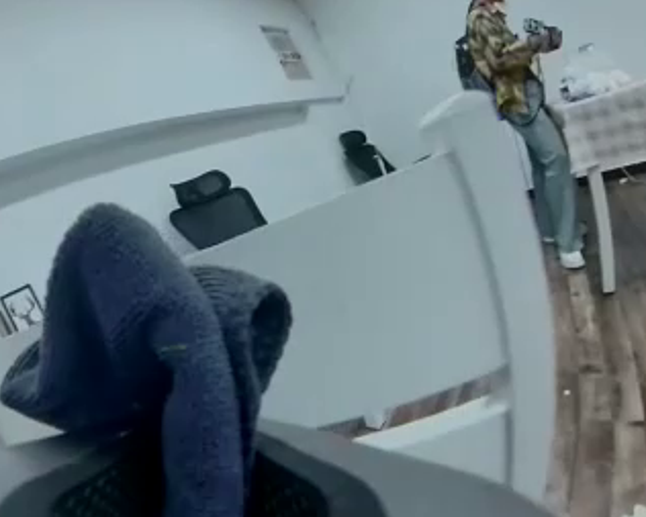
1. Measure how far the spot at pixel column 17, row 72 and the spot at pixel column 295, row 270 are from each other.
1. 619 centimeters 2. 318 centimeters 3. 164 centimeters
3
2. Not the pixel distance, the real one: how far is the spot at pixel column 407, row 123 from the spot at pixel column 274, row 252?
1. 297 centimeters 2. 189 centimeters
1
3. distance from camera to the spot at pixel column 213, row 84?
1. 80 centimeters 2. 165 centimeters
2
